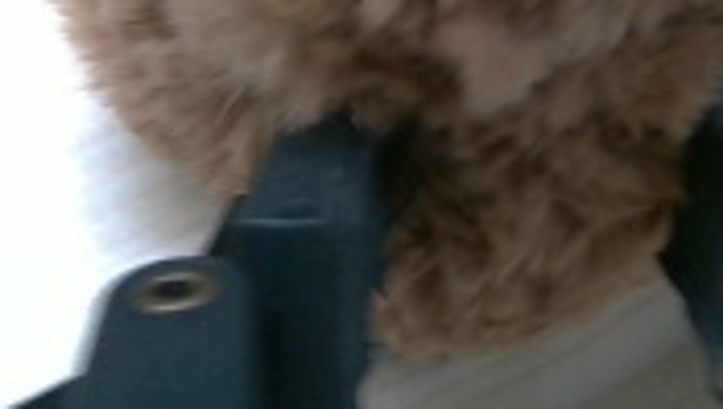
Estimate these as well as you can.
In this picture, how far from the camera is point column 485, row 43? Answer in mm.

It's roughly 85 millimetres from the lens.

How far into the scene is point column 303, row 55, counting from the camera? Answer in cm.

9.1 centimetres.

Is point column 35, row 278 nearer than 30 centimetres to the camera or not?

Yep

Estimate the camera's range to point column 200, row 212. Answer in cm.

Somewhere near 18.4 centimetres.

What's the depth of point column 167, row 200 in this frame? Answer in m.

About 0.185 metres.

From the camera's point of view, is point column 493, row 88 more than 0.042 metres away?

Yep

